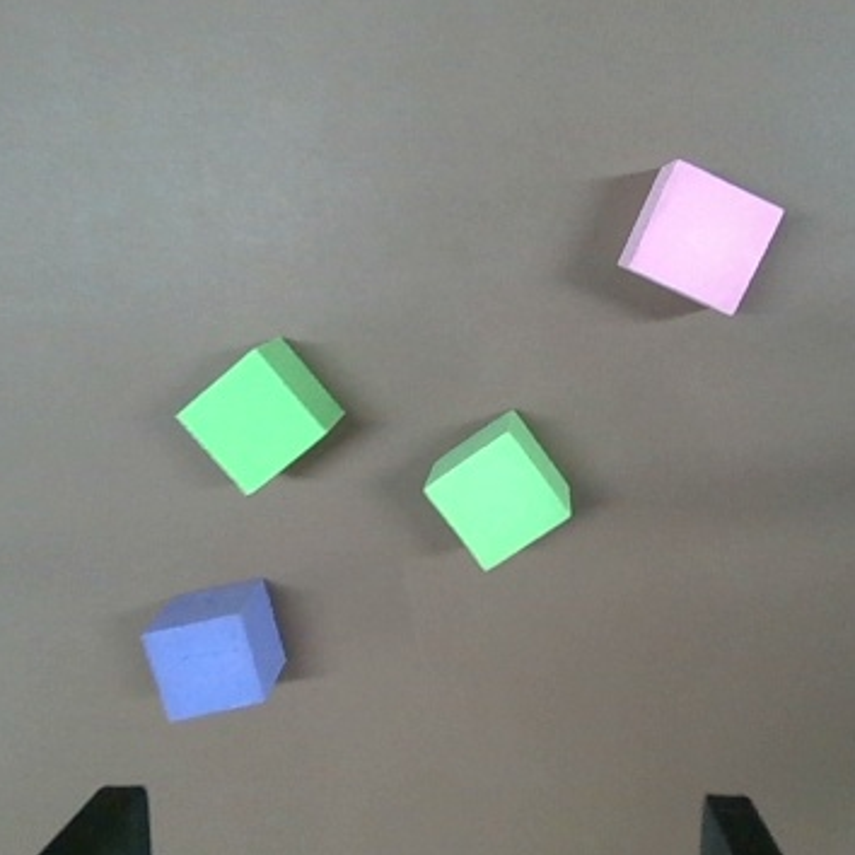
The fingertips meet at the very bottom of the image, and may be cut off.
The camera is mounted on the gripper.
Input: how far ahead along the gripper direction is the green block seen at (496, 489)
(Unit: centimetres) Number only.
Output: 36.1
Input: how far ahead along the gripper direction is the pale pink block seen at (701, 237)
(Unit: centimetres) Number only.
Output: 33.9
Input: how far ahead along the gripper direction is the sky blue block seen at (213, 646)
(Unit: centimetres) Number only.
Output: 38.6
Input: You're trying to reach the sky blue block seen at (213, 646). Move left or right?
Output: left
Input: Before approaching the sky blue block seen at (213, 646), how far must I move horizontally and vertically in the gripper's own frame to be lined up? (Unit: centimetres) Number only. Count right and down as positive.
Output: -15.2, 6.5
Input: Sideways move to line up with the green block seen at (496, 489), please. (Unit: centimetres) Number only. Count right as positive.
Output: 1.6
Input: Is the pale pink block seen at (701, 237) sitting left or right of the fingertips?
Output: right
